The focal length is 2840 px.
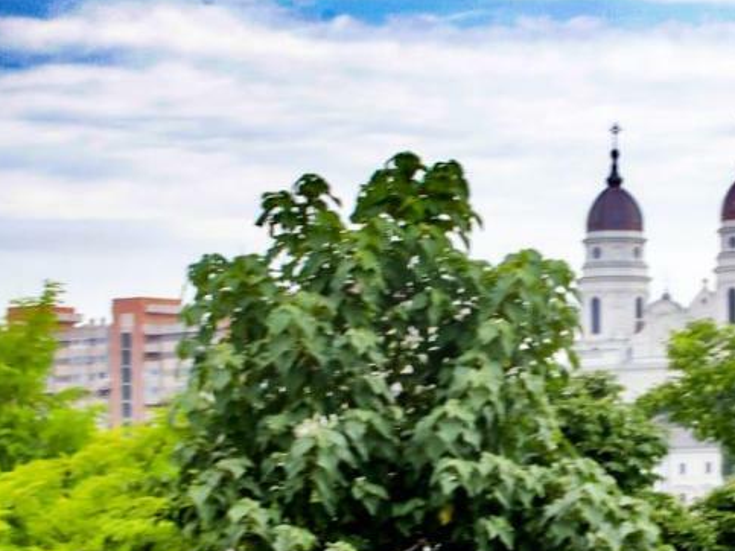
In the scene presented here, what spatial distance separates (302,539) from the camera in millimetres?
29926

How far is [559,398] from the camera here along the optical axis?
39.6 metres

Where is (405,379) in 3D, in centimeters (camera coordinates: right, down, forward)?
(43, 117, 3199)

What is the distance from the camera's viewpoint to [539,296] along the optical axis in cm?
3144

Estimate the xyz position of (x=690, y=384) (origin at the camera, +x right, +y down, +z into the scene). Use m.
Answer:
(8.12, 2.73, 71.22)

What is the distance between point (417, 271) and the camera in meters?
31.8

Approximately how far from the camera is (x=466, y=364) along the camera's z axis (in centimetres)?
3107

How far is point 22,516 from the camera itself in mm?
39294

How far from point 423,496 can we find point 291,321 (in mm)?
2426

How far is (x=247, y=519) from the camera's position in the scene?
3044 centimetres

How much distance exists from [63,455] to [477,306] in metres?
16.5

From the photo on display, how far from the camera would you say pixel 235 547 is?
3053cm

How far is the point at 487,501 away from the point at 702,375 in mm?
41199

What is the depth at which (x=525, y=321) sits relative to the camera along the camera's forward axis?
31458mm

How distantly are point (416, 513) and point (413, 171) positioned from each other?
418 cm

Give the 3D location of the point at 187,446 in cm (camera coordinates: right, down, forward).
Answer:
(-202, 193, 3221)

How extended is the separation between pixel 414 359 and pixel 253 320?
1.87 m
